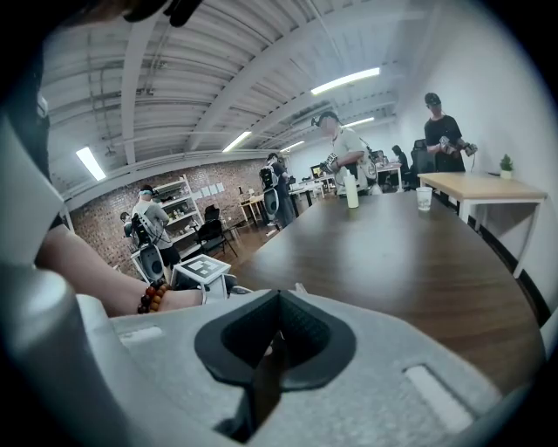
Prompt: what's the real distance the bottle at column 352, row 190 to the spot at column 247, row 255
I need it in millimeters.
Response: Roughly 2090 mm in a straight line.

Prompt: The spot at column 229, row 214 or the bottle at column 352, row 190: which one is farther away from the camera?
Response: Looks like the spot at column 229, row 214.

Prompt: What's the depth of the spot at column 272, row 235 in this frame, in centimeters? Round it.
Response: 295 cm, roughly.

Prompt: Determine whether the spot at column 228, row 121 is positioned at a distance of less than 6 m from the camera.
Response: yes

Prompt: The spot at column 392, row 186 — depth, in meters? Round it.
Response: Somewhere near 3.50 m.

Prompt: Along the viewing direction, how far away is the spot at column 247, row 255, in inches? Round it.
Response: The depth is 92 in.

